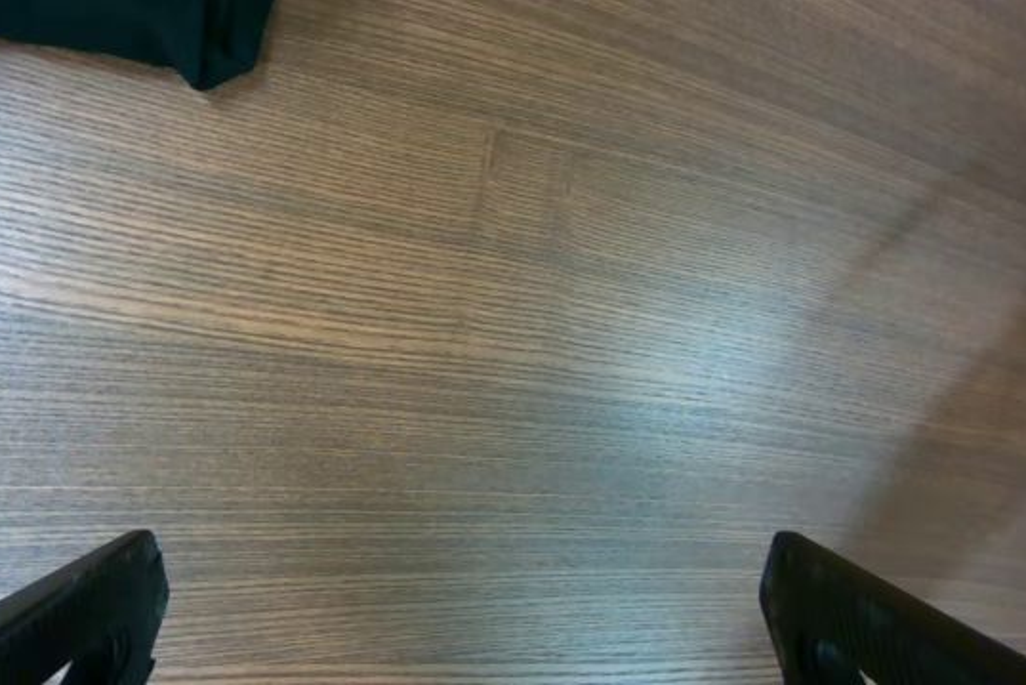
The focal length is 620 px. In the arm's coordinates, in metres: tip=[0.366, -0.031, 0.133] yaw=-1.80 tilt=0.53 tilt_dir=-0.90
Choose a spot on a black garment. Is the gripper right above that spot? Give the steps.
Black garment: pixel (193, 35)
Where the gripper would land: (330, 413)
Error right in the image ~ -0.045 m
Error up in the image ~ 0.120 m
Image right, in the arm's axes = (cos(yaw), sin(yaw)) = (cos(-1.80), sin(-1.80)) = (-0.227, -0.974)
Image up, in the arm's axes = (-sin(yaw), cos(yaw)) = (0.974, -0.227)
Move = error right * image right + error up * image up = -0.045 * (-0.227, -0.974) + 0.120 * (0.974, -0.227) = (0.127, 0.017) m
Target = tip + move = (0.366, -0.031) + (0.127, 0.017) = (0.493, -0.014) m
Distance to move = sqrt(0.127**2 + 0.017**2) = 0.128 m
Lined up (within 0.02 m)? 0.128 >= 0.02, so no
